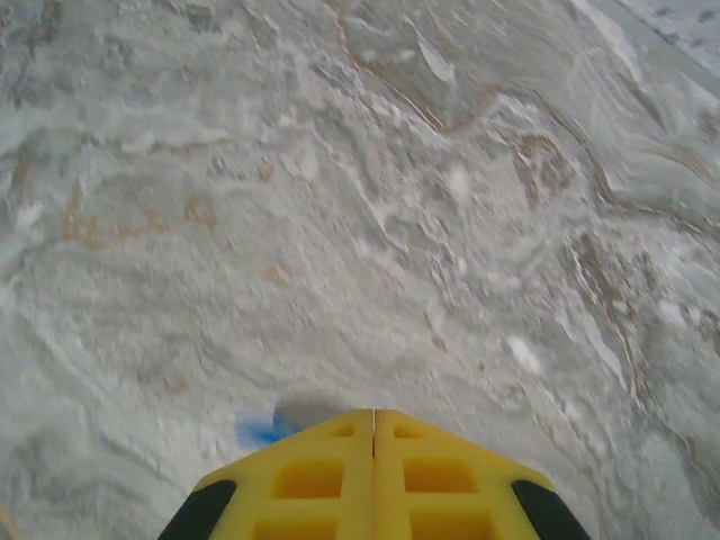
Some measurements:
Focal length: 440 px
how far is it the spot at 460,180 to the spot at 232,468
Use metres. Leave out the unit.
0.217

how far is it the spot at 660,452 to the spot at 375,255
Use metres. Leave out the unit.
0.277

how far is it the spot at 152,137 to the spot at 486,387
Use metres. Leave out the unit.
0.214

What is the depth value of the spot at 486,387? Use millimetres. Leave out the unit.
256

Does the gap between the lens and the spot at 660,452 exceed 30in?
No.

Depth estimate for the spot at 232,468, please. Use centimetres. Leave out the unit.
6.7

